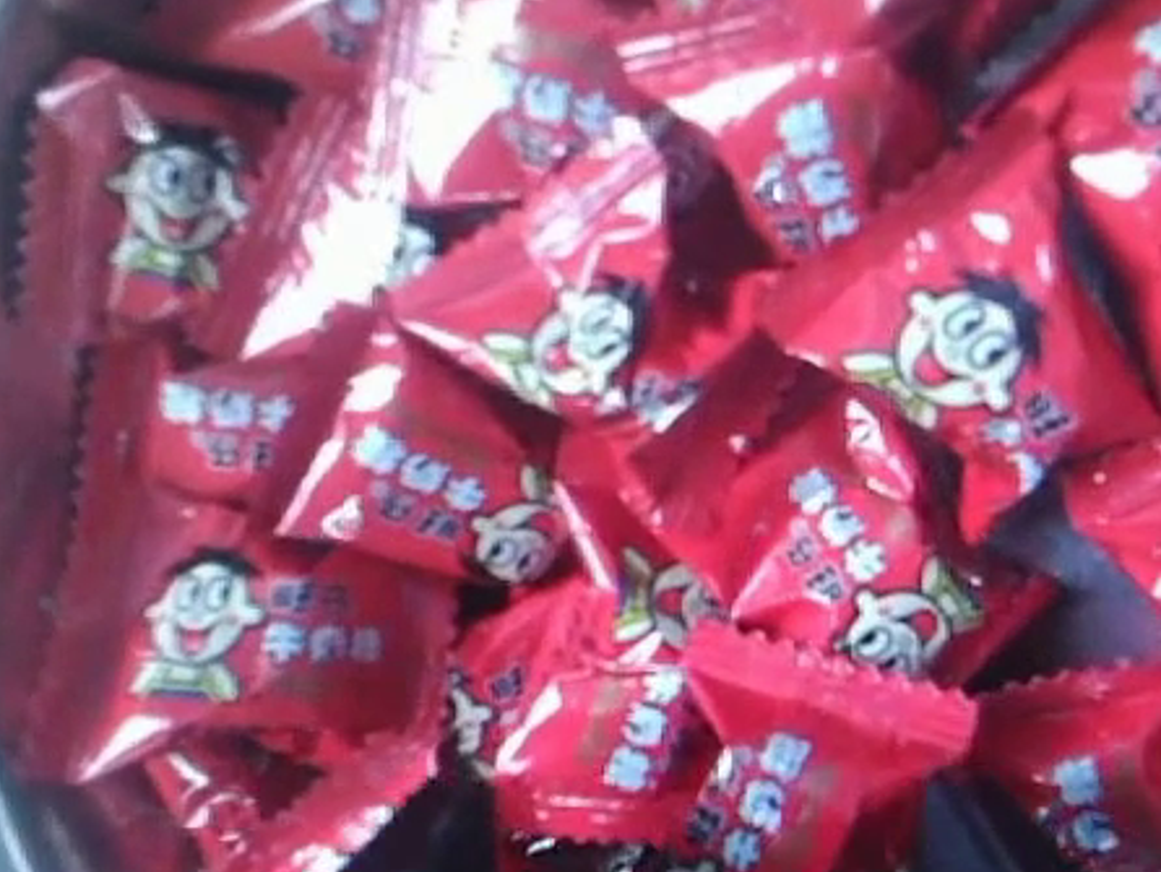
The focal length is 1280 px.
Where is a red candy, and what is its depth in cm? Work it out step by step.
Position in the image: (959, 311)
Edge pixels: (888, 208), (1071, 454)
Size in the image = sqrt((1071 - 888)^2 + (454 - 208)^2) = 307 px
True size ≈ 2.8 cm
Distance = focal length * true size / size in the image = 1280 * 2.8 / 307 = 11.7 cm
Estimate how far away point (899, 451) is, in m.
0.129
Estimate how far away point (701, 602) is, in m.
0.134
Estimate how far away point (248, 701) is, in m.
0.134
